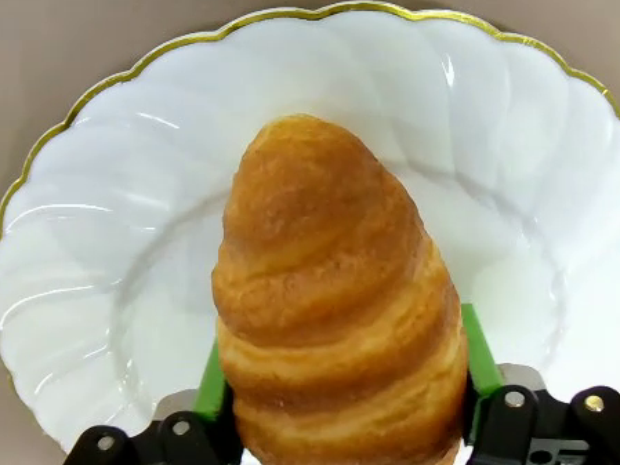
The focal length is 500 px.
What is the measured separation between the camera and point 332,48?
0.10 metres

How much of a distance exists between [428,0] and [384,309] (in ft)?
0.23

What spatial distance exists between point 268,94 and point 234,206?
0.02 metres

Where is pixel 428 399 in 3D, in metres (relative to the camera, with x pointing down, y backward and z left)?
(0.037, -0.105, -0.026)

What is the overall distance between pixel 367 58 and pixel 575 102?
0.166 feet

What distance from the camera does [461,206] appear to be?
121 millimetres

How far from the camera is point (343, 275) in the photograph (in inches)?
3.81

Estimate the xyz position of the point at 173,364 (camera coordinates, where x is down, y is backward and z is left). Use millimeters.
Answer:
(42, -151, 43)

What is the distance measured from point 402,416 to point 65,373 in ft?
0.35

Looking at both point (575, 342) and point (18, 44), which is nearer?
point (18, 44)

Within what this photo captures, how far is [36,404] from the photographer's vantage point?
151mm

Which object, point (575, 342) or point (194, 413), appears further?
point (575, 342)

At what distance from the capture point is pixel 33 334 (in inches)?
5.32

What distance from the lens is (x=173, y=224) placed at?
12.0 centimetres

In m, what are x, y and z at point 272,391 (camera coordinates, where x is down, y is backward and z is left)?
(0.034, -0.105, 0.008)

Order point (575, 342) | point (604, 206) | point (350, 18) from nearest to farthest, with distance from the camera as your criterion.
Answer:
point (350, 18), point (604, 206), point (575, 342)

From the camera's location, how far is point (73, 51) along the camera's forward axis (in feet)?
0.34

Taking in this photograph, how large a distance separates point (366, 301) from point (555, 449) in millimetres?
52

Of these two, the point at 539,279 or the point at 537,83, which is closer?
the point at 537,83

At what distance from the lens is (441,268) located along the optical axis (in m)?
0.11

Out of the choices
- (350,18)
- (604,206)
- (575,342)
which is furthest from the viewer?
(575,342)

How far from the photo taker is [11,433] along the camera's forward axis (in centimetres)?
18.6

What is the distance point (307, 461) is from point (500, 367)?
0.05 metres
